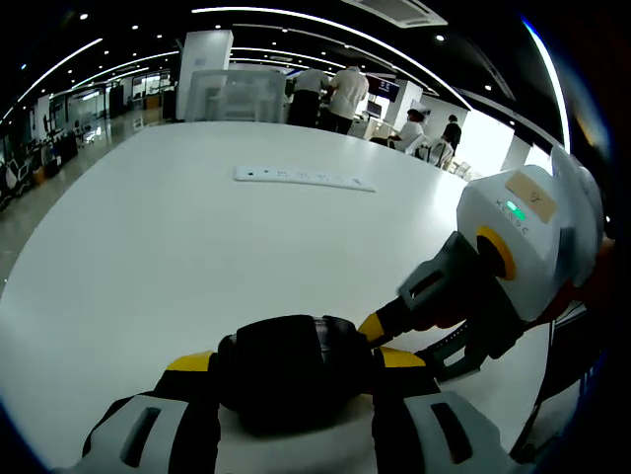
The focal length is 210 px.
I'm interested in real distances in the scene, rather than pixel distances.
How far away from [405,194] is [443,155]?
3084 millimetres

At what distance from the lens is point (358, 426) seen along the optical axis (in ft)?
0.377

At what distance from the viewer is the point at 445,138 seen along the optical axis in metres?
2.516

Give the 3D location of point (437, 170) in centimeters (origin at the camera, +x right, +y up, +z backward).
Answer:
(72.5, 43.2, -90.1)

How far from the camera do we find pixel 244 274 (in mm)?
200

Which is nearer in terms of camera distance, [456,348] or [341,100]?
[456,348]

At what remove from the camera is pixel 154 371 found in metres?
0.111

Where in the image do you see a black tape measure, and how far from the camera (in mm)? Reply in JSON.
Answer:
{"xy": [291, 370], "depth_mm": 71}

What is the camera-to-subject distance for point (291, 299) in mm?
190

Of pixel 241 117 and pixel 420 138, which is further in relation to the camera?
pixel 420 138

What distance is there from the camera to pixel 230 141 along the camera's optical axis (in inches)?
18.99

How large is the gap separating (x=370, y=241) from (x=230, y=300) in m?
0.199

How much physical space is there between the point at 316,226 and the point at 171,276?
19.0 centimetres

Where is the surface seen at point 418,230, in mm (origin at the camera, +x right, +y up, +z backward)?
(211, 36, -340)

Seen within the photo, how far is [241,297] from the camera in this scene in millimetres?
180

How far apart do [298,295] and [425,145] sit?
3.532 meters

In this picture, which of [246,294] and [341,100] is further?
[341,100]

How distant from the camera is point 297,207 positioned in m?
0.303
